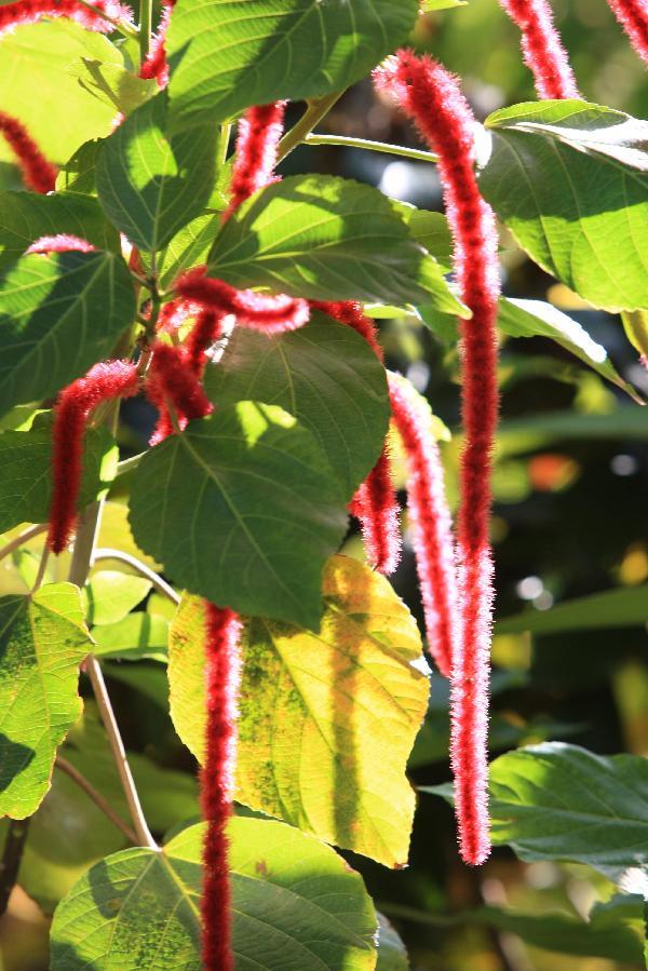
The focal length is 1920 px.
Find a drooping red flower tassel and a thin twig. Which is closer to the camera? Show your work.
Drooping red flower tassel: pixel (481, 427), depth ≈ 77.4 cm
Thin twig: pixel (96, 797), depth ≈ 107.0 cm
Depths: 77.4 < 107.0
Closer to the camera: drooping red flower tassel
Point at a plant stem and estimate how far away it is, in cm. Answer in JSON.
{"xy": [98, 677], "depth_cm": 97.7}
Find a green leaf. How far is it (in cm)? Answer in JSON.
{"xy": [320, 712], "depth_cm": 89.3}
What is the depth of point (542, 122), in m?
0.834
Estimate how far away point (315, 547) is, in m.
0.749
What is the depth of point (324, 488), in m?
0.769
